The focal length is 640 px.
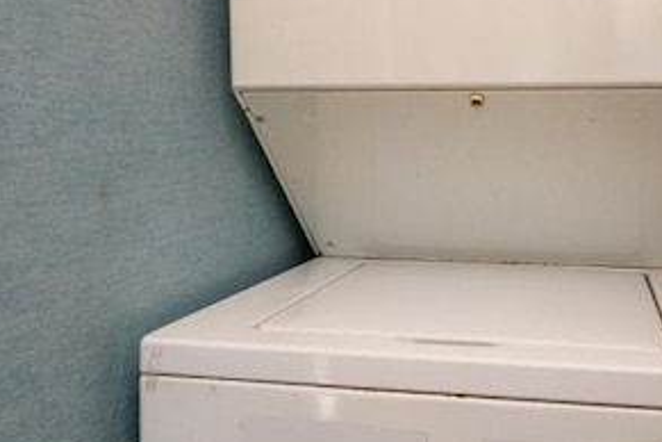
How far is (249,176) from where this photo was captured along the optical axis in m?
1.29

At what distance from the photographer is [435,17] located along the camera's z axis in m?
0.99

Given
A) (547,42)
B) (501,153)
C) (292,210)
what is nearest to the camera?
(547,42)

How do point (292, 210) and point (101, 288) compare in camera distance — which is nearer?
point (101, 288)

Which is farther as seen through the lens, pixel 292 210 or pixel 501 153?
pixel 292 210

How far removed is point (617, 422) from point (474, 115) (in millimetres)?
547

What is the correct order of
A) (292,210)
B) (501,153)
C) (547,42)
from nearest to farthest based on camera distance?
(547,42), (501,153), (292,210)

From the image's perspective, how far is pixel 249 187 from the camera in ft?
4.23

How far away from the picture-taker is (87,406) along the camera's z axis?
3.23ft

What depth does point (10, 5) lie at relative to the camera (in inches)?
32.2

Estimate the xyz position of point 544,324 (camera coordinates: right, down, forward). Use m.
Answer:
(0.30, 0.14, 0.87)

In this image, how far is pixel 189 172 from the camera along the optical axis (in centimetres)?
114

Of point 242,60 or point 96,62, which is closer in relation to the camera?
point 96,62

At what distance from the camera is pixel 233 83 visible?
45.2 inches

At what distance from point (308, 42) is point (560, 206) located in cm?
54

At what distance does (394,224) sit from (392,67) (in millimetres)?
351

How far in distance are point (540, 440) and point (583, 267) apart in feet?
1.66

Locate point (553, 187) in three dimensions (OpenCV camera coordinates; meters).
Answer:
(0.41, -0.06, 1.11)

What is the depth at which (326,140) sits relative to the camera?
120 centimetres

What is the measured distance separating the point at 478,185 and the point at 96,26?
2.17 ft

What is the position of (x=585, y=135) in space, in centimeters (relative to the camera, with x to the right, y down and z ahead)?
(44, -14, 103)

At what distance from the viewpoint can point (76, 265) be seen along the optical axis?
946 millimetres

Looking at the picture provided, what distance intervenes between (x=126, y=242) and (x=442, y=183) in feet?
1.72
